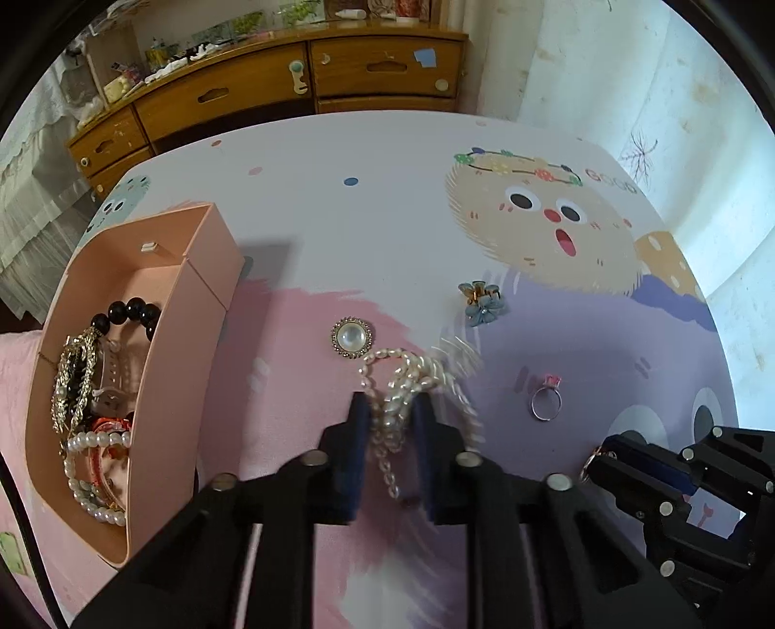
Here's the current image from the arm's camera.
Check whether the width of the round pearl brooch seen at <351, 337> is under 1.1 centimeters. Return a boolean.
false
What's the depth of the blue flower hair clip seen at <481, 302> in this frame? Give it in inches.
approx. 5.5 inches
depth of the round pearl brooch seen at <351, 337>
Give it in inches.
approx. 5.7 inches
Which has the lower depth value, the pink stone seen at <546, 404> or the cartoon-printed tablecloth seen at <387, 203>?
the pink stone
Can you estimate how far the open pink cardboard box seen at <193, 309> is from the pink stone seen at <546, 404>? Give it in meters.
approx. 0.174 meters
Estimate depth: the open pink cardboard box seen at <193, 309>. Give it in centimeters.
approx. 11.7 centimeters
